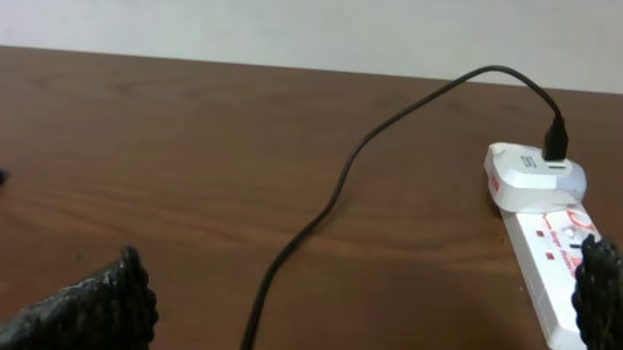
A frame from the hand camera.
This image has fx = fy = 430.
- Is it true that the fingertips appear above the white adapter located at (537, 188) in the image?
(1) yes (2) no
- 2
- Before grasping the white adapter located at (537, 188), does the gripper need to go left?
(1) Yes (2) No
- 2
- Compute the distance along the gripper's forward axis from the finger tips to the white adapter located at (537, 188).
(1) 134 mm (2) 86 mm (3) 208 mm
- 3
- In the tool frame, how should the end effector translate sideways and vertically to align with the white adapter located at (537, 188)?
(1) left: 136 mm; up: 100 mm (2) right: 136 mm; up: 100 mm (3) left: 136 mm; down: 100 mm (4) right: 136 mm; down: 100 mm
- 4
